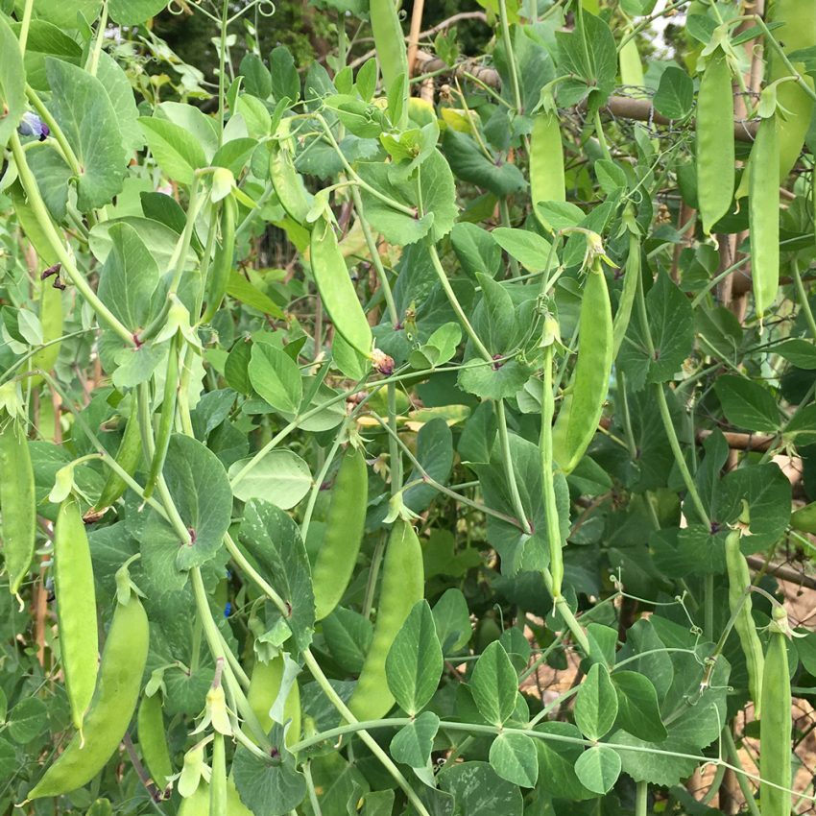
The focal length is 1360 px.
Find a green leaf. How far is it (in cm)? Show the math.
Location: (87, 132)
Edges: (66, 62), (108, 201)
Size in the image = √((108 - 66)² + (201 - 62)²) = 145 px
Real size ≈ 5.0 cm
Depth = focal length × real size / size in the image = 1360 × 5.0 / 145 = 46.9 cm
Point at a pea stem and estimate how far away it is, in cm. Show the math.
Location: (59, 243)
Edges: (9, 141), (128, 345)
Size in the image = √((128 - 9)² + (345 - 141)²) = 236 px
Real size ≈ 7.5 cm
Depth = focal length × real size / size in the image = 1360 × 7.5 / 236 = 43.2 cm
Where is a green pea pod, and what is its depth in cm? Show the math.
Location: (75, 609)
Edges: (69, 497), (81, 737)
Size in the image = √((81 - 69)² + (737 - 497)²) = 240 px
Real size ≈ 7.8 cm
Depth = focal length × real size / size in the image = 1360 × 7.8 / 240 = 44.2 cm
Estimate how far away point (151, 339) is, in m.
0.44
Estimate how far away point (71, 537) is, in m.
0.44
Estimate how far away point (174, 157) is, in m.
0.51
